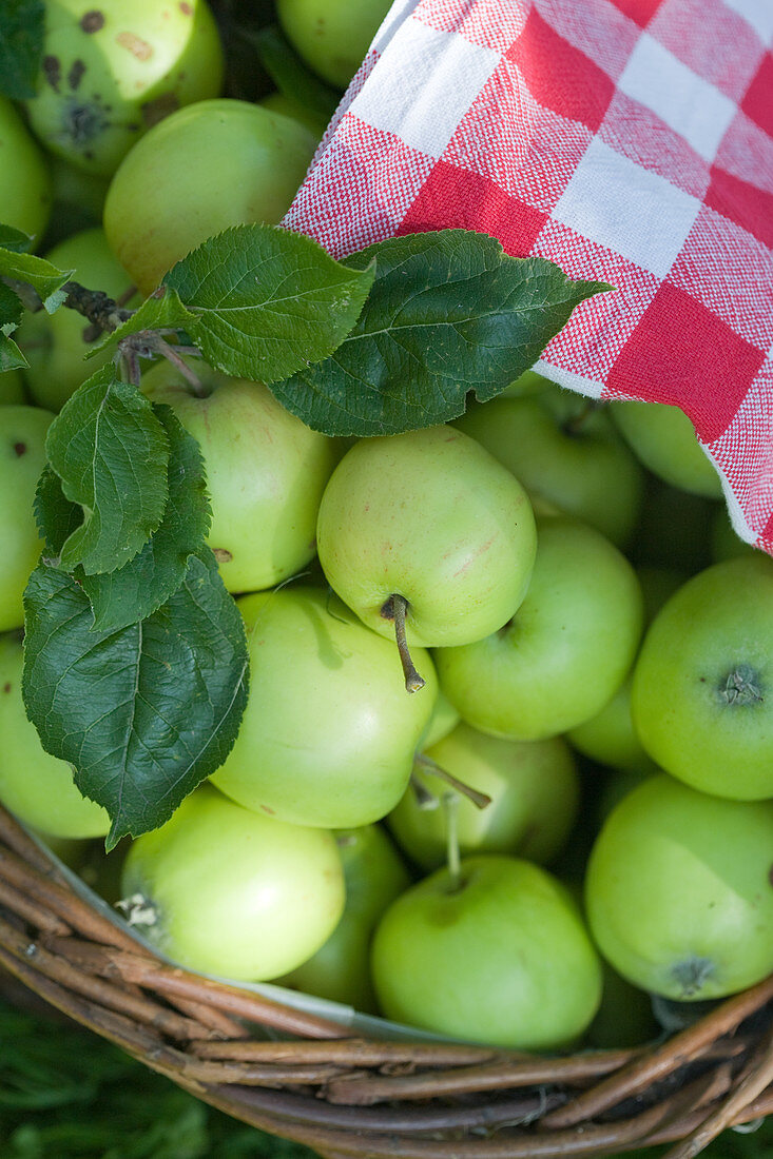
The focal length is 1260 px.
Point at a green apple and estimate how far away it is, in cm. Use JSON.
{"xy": [251, 472], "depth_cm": 32.0}
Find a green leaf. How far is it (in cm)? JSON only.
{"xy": [435, 334], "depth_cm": 30.4}
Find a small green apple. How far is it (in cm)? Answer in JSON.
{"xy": [322, 714], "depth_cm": 33.5}
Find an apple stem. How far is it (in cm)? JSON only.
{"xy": [399, 616], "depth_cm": 31.6}
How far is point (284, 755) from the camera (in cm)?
33.6
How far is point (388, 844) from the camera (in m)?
0.43
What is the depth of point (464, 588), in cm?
31.5
